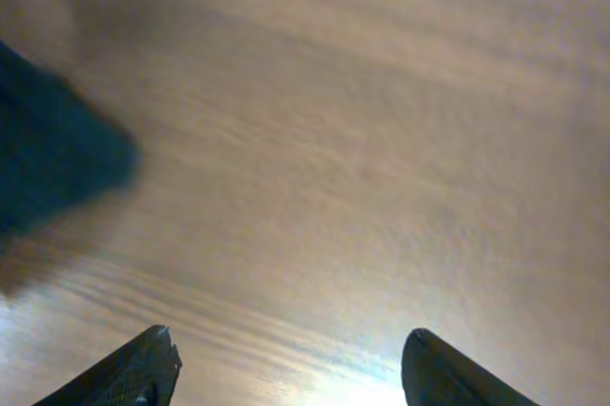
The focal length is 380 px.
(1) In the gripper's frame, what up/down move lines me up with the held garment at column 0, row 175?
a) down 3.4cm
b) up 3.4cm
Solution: a
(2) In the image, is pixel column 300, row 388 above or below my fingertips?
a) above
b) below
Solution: b
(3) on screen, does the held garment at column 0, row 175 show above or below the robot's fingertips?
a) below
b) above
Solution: b
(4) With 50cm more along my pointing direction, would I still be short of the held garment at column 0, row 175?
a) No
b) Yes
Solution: a
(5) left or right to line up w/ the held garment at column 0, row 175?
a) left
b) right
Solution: a
